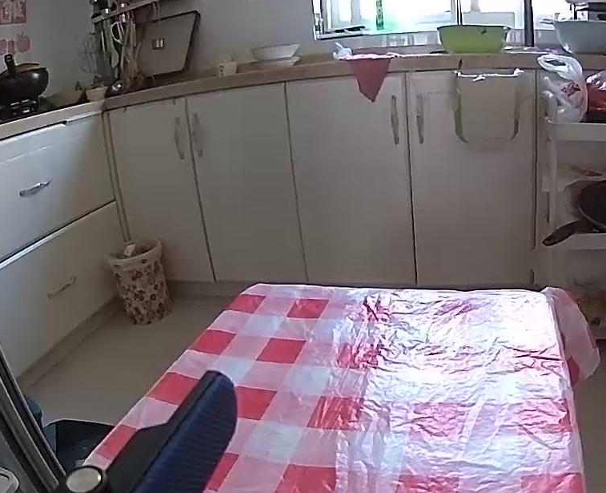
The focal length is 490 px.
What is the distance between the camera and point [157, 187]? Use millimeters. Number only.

1777

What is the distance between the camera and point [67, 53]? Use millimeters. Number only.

2124

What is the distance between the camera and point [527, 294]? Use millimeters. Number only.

691

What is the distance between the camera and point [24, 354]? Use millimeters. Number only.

1392

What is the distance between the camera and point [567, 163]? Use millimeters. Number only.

1228

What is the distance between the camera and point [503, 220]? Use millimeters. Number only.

1387

